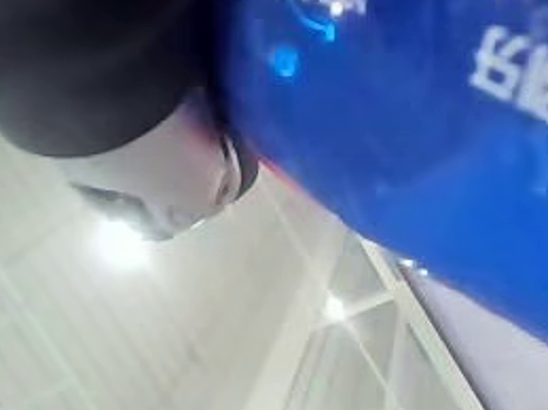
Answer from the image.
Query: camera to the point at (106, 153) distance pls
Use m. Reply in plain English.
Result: The distance between the lens and the point at (106, 153) is 0.084 m.
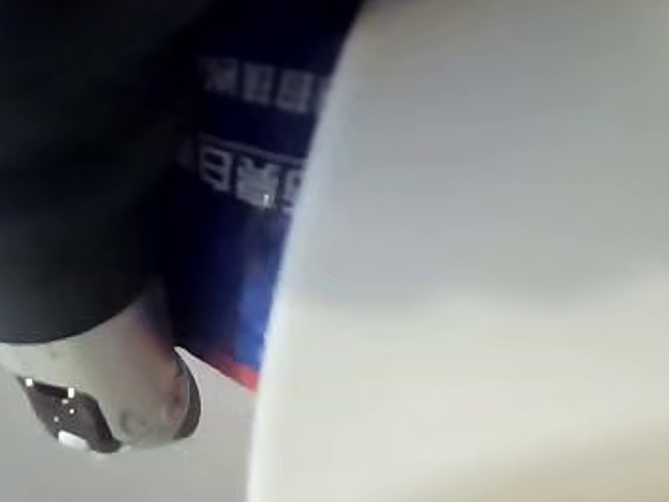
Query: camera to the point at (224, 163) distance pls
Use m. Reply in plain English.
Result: The distance between the lens and the point at (224, 163) is 0.083 m.
